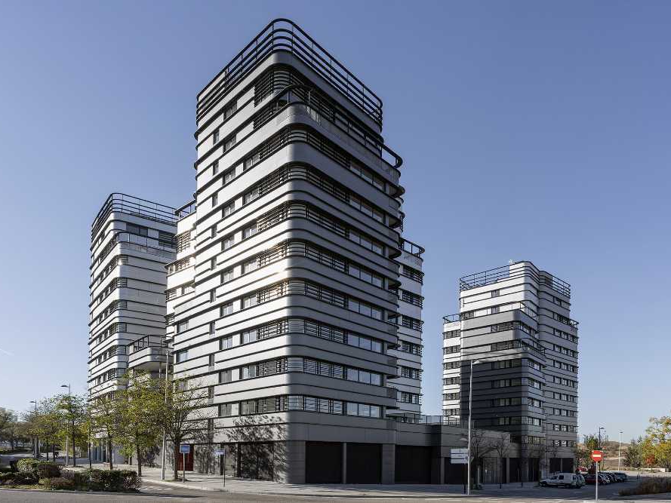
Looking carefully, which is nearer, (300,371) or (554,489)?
(300,371)

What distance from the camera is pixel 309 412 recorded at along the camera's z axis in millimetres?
51739

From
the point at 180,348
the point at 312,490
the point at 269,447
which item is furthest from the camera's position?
the point at 180,348

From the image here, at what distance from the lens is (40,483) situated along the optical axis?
37050 mm

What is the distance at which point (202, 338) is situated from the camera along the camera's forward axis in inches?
2480

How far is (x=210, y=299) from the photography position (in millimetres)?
63205

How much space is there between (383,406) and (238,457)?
45.4 feet

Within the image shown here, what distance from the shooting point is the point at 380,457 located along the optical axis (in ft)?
192

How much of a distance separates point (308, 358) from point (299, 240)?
972cm

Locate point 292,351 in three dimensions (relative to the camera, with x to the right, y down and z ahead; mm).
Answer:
(-3424, 7977, 52011)

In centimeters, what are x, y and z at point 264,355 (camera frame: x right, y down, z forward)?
(-590, 865, 5434)

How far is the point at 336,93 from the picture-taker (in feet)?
203

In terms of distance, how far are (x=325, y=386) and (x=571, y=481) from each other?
37.0 metres

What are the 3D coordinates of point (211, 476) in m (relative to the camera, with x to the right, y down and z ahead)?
(-10.90, 19.79, 57.53)

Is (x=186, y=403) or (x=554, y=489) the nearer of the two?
(x=186, y=403)

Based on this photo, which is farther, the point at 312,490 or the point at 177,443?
the point at 177,443

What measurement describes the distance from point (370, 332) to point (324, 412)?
9.41 m

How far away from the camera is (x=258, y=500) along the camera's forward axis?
33.9m

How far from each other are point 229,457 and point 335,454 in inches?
407

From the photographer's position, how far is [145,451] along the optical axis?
73.4 meters

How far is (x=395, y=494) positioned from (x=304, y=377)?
12.1 m

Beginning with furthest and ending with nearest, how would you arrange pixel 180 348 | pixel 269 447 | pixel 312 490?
pixel 180 348, pixel 269 447, pixel 312 490

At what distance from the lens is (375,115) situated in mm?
67527
